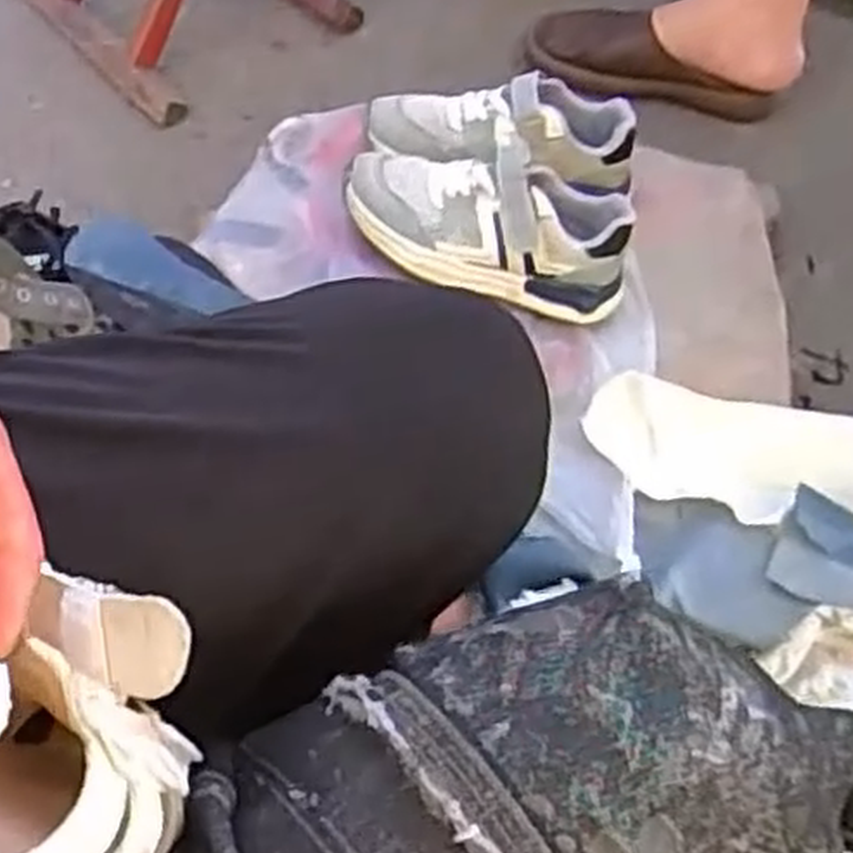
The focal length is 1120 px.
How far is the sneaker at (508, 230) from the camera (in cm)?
83.7
